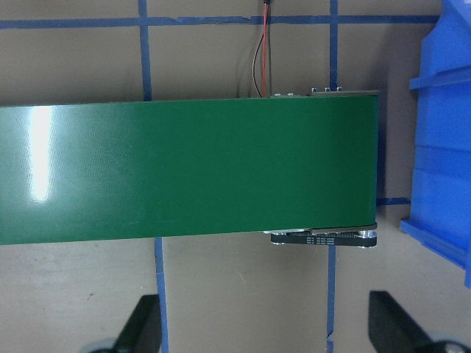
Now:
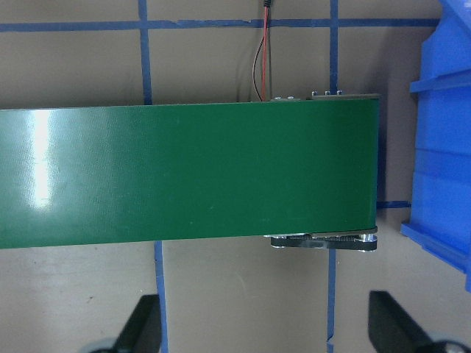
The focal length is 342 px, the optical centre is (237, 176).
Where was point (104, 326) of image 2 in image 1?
[104, 322]
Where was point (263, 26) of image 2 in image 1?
[262, 23]
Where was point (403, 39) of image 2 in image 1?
[403, 35]
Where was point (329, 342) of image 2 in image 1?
[329, 338]
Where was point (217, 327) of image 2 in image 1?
[217, 324]
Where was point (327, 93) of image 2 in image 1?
[326, 89]
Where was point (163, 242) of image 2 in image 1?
[163, 238]
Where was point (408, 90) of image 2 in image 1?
[408, 87]
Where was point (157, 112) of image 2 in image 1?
[157, 108]
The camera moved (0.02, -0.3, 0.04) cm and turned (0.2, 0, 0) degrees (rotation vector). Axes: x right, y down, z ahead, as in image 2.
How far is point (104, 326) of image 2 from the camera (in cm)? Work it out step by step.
In image 1: (104, 322)
Lens distortion: small
With the camera's turn undone = (104, 322) rotated by (-0.2, 0, 0) degrees = (104, 323)
Parallax in y = 323 − 326 = -3 px, too small to triangulate
Depth by eye ≈ 46.8 cm
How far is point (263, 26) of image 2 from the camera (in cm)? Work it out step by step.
In image 1: (262, 23)
Lens distortion: small
With the camera's turn undone = (262, 23) rotated by (-0.2, 0, 0) degrees = (262, 24)
Parallax in y = 24 − 26 = -2 px, too small to triangulate
Depth by eye ≈ 42.5 cm
